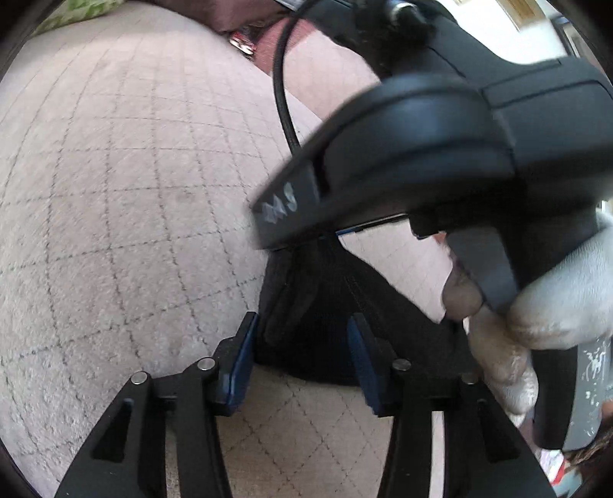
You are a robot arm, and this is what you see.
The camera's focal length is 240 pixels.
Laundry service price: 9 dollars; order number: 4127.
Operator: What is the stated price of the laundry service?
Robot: 9 dollars
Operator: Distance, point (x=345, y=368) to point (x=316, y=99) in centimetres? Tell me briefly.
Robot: roughly 52.2cm
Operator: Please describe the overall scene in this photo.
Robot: A dark gripper with two fingers reaches over a pale, quilted surface patterned with a grid of lines, where a piece of black fabric lies. A large black device fills much of the upper right, and a hand in a whitish glove is visible at the right edge. More fabric items appear at the top of the view.
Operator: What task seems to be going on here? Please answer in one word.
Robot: Grasping
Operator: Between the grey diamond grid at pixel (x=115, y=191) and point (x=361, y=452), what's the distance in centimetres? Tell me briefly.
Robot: They're about 22.6cm apart.
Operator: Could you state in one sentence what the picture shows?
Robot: The picture shows a close view of a black gripper positioned at a piece of dark cloth on a light quilted surface, with a gloved hand at the right.
